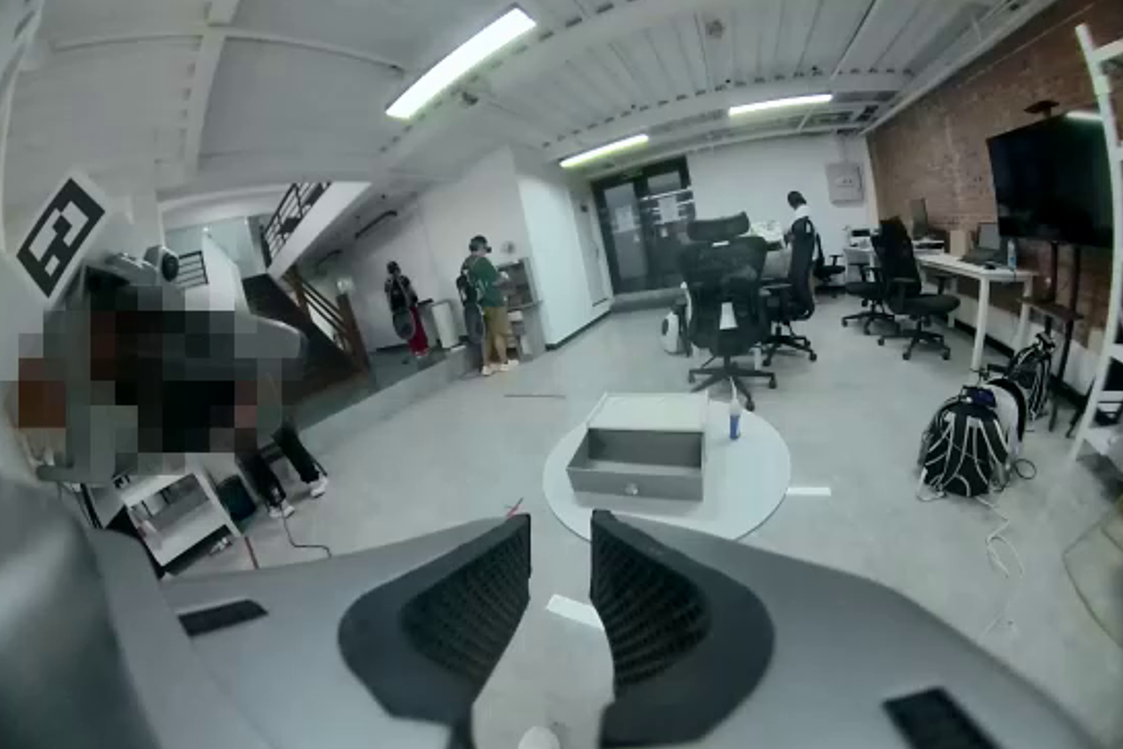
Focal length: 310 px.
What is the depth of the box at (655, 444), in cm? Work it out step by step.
True span ≈ 25.0 cm
Opposite edges: (581, 442), (705, 447)
Apparent span = sqrt((705 - 581)^2 + (447 - 442)^2) = 124 px
Depth = focal length * true span / apparent span = 310 * 25.0 / 124 = 62.5 cm
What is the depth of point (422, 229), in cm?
433.6
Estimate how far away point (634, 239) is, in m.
5.532
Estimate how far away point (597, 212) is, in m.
5.626
